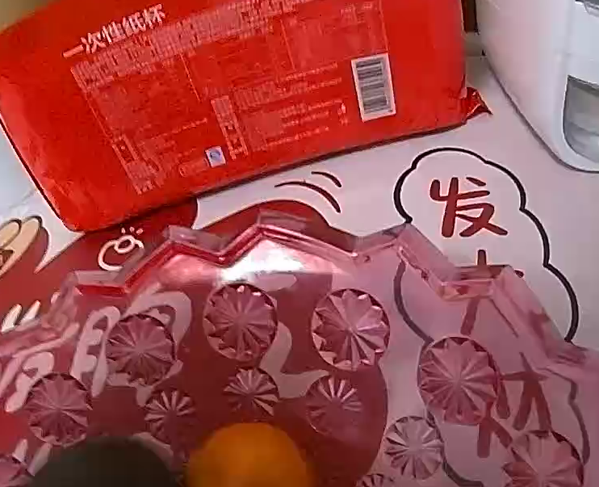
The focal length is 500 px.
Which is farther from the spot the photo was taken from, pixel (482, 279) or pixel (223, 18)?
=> pixel (223, 18)
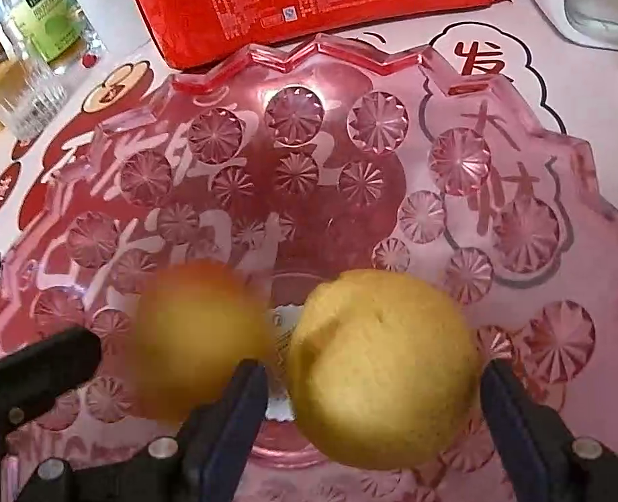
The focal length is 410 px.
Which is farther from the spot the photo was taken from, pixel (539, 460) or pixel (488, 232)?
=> pixel (488, 232)
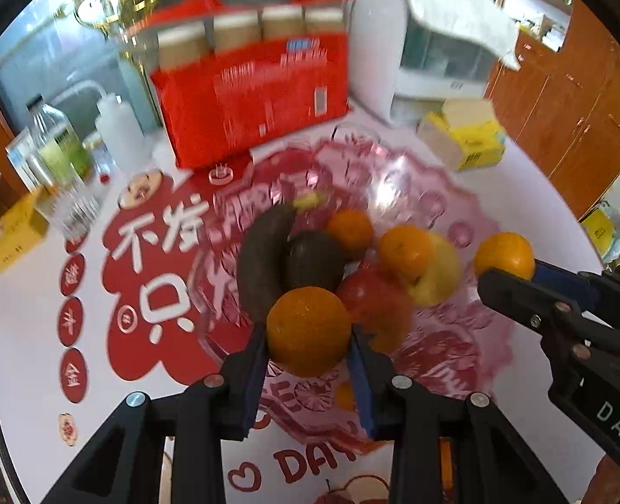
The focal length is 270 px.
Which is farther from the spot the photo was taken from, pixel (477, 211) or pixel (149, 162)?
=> pixel (149, 162)
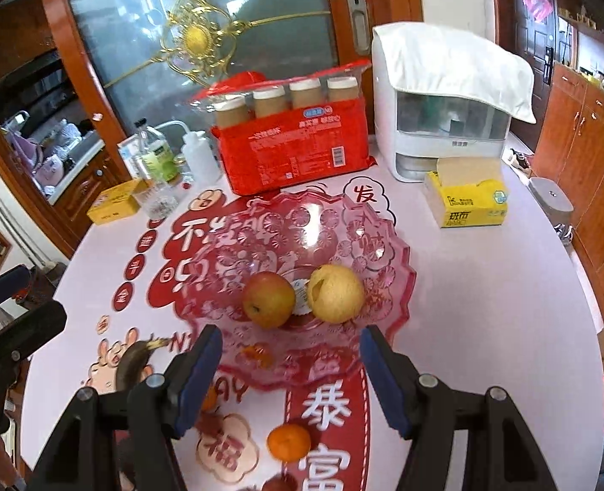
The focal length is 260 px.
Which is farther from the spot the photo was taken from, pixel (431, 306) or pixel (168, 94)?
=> pixel (168, 94)
